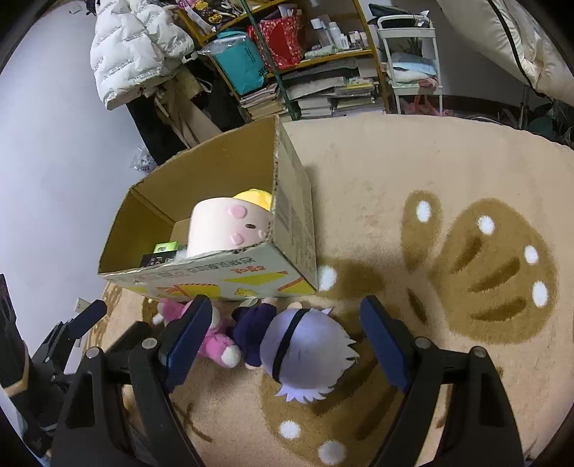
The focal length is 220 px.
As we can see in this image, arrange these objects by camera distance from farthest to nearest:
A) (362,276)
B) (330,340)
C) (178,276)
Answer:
(362,276)
(178,276)
(330,340)

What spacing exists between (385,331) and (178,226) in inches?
13.66

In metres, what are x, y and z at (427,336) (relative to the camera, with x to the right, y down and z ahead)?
(0.120, 0.083, 0.146)

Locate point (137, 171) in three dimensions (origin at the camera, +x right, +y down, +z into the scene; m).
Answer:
(-0.858, -0.388, 1.033)

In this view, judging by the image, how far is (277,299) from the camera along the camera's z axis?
21.9 centimetres

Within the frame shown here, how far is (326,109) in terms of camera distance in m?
0.905

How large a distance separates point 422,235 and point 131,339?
261 millimetres

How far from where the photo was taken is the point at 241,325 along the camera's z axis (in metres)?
0.178

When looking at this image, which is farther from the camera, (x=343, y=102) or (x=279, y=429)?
(x=343, y=102)

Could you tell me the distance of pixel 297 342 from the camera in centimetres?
14.6

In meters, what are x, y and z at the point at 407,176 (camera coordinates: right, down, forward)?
(0.147, -0.075, 0.234)

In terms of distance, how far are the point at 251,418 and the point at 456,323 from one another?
21.0 cm

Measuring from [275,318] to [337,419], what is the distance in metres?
0.110

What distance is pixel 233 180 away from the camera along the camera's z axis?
268 mm

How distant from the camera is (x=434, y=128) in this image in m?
0.261

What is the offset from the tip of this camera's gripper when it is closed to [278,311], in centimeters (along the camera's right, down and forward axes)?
(-0.8, 3.6, 8.2)

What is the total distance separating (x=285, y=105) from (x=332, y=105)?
0.736 feet

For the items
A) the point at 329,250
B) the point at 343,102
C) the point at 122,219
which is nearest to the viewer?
the point at 329,250

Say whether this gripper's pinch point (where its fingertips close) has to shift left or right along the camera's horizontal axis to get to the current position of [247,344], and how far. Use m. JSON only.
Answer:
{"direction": "left", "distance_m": 0.033}

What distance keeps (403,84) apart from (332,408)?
2.938 ft

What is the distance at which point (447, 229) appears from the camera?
0.181 metres

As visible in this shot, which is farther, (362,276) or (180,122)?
(180,122)

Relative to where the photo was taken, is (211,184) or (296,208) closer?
(296,208)

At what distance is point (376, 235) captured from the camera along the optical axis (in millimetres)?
213

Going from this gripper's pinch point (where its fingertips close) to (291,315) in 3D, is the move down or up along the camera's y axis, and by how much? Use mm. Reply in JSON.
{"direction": "down", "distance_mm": 22}

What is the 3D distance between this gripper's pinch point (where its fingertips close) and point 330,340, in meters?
0.054

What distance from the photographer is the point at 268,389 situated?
17.5 cm
